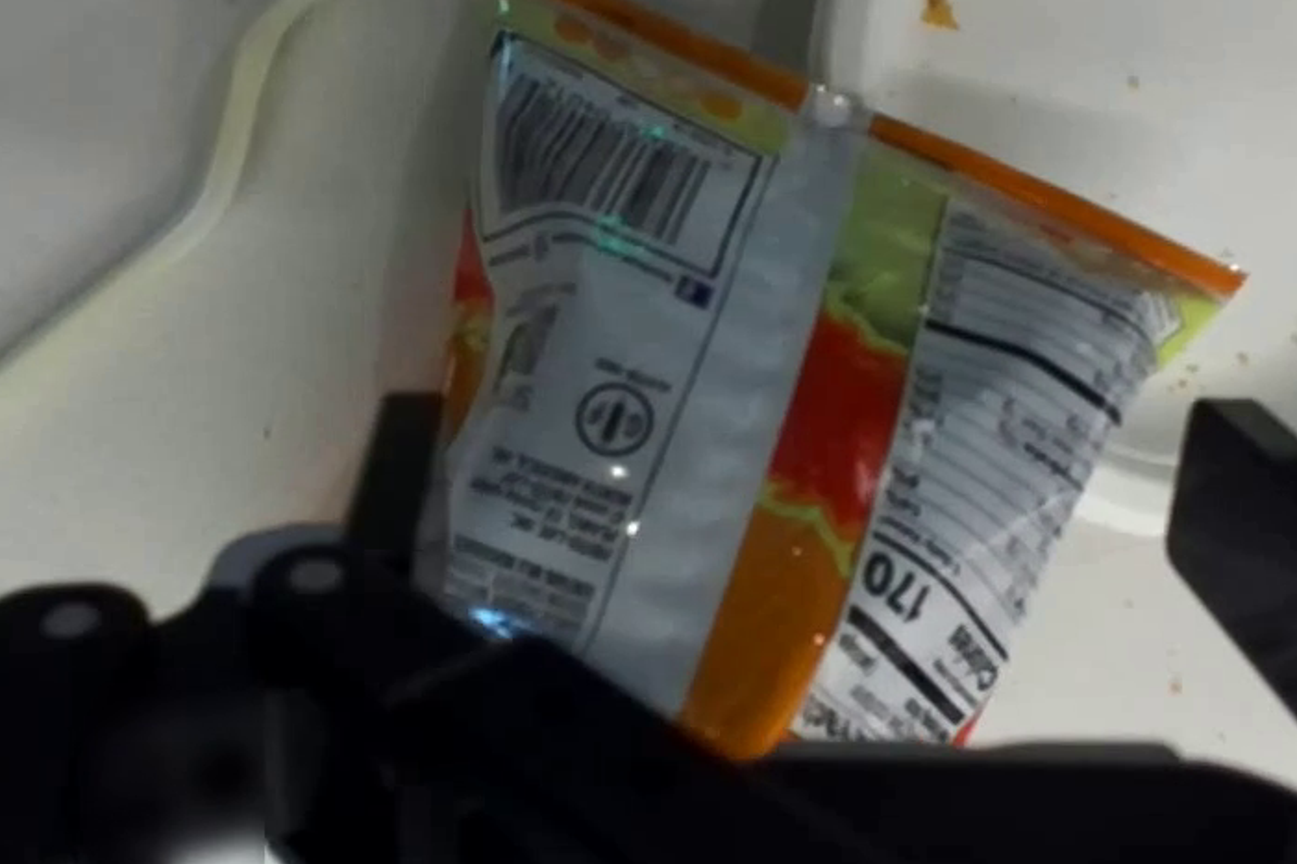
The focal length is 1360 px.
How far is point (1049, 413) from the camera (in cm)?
18.1
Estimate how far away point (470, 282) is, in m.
0.207
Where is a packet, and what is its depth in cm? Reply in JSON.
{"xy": [816, 332], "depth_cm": 18.1}
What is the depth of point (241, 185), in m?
0.215
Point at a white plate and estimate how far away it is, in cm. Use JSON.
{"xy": [1260, 50], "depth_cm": 24.9}
